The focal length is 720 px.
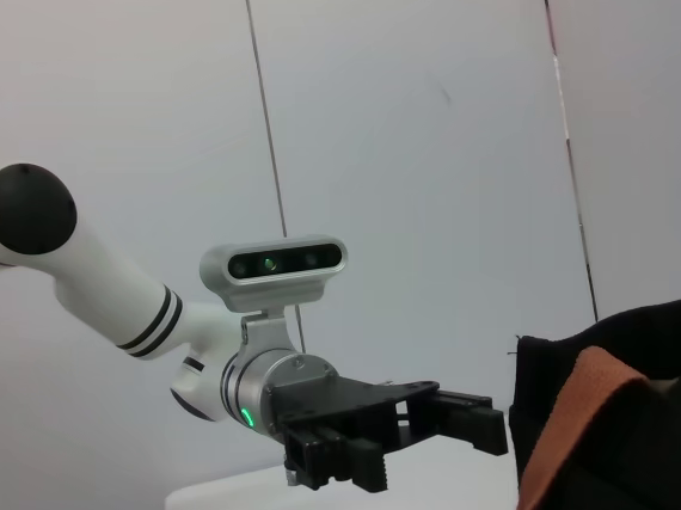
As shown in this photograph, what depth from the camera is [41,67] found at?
2.710ft

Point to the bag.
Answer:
[612, 432]

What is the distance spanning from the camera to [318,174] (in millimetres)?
890

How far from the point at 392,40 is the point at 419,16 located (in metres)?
0.049

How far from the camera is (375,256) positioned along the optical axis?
90.1 cm

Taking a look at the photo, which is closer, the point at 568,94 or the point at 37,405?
the point at 37,405

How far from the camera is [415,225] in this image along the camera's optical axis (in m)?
0.914

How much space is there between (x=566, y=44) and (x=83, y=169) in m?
0.623

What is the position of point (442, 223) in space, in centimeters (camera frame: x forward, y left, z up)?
(92.2, -13.0, 4.0)

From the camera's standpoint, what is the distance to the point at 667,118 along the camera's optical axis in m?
0.800

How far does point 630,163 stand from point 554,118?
0.132 m

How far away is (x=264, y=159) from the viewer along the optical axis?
0.877m

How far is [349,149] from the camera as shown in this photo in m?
0.900

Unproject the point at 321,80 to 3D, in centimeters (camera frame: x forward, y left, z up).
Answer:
(89.6, 2.3, 21.6)

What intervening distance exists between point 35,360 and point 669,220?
72.4 centimetres

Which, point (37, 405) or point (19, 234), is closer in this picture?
point (19, 234)

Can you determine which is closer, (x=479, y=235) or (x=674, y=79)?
(x=674, y=79)

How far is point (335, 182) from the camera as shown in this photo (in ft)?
2.934
